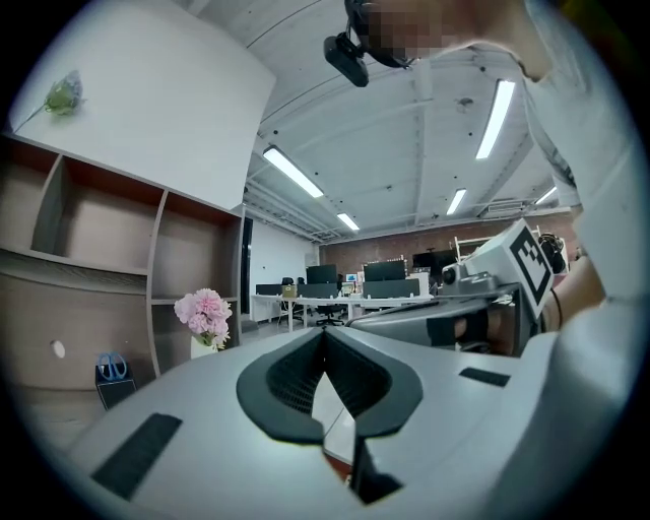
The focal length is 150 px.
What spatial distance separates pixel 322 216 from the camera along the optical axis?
13.486ft

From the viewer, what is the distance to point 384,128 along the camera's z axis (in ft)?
5.001

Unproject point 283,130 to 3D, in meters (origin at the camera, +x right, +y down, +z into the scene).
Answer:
(-0.485, -1.552, 1.566)

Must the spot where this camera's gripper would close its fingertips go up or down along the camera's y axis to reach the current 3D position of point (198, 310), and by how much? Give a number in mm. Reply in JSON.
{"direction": "down", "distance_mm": 62}

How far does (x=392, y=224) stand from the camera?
4.245m

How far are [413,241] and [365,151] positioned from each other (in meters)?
3.104

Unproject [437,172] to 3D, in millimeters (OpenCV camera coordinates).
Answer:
(2072, -1510, 2203)

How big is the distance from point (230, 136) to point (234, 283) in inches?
28.15

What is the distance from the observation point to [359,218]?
4.256 meters

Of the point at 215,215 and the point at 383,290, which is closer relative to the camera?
the point at 215,215

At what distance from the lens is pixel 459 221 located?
11.549ft

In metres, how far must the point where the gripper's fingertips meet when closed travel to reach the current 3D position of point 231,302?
0.482

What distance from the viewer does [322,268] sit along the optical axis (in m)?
2.633

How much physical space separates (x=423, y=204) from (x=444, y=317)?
4309 mm

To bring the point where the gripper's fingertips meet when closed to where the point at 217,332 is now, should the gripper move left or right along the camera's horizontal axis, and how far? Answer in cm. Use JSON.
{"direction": "left", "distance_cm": 23.3}

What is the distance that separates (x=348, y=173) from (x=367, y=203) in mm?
1198

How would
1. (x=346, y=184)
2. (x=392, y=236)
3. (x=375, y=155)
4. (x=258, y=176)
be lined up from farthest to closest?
(x=392, y=236) → (x=346, y=184) → (x=258, y=176) → (x=375, y=155)

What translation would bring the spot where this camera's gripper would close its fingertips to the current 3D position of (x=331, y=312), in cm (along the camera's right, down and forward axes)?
(17.7, 118.3, 308.2)

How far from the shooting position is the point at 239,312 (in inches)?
17.49

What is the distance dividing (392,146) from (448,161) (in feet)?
3.682

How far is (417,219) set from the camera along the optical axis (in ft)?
12.266

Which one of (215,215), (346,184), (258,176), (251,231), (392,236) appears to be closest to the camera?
(215,215)

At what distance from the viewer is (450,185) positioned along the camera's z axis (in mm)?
2521

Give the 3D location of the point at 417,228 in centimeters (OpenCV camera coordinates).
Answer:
(277.2, -79.7, 403.4)

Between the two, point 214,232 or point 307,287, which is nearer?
point 214,232

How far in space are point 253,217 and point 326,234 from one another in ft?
7.480

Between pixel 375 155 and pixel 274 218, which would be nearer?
pixel 375 155
